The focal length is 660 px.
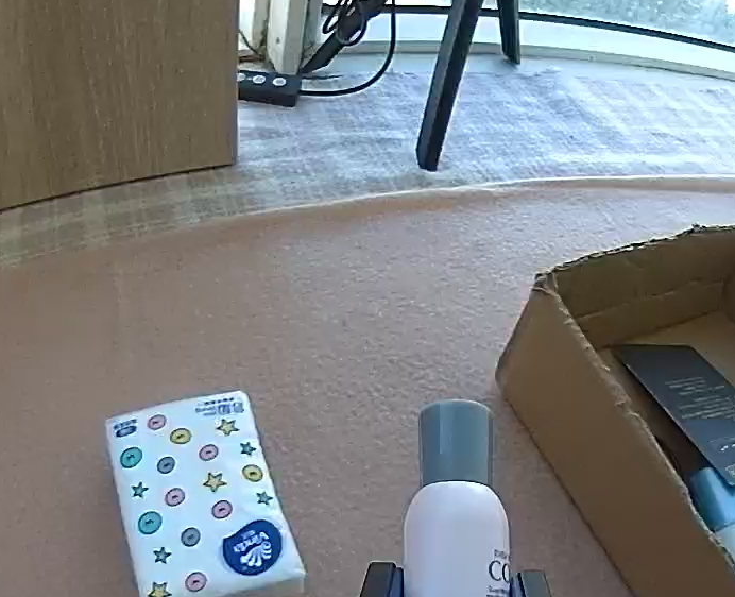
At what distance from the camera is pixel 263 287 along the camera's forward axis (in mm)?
306

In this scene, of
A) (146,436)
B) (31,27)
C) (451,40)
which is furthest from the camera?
(451,40)

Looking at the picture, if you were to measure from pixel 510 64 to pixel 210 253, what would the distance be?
332mm

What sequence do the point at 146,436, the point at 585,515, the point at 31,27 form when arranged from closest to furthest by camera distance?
the point at 146,436
the point at 585,515
the point at 31,27

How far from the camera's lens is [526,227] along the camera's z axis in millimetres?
361

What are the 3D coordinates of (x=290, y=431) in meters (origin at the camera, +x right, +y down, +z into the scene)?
(-0.031, 0.052, 0.255)

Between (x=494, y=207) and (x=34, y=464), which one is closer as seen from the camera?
(x=34, y=464)

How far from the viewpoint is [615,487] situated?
21.5 centimetres

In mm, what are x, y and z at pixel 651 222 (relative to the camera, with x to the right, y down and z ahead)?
(178, -53, 388)

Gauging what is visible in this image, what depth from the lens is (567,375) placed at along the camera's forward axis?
0.23 metres

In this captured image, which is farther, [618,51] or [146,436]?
[618,51]

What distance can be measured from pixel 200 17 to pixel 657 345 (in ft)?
0.95

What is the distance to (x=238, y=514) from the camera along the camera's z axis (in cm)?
19.9

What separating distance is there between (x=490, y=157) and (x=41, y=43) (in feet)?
0.91

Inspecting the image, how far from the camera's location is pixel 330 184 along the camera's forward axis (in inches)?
14.53

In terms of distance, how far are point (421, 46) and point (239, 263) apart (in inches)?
11.09

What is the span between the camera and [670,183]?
1.385ft

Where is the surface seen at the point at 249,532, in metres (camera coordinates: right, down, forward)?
(-0.039, 0.073, 0.196)

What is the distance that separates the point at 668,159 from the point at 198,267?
353 millimetres

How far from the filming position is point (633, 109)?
50.9 cm

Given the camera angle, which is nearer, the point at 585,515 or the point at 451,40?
the point at 585,515

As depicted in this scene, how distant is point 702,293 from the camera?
31.7 cm

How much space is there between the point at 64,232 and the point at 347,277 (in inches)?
6.11
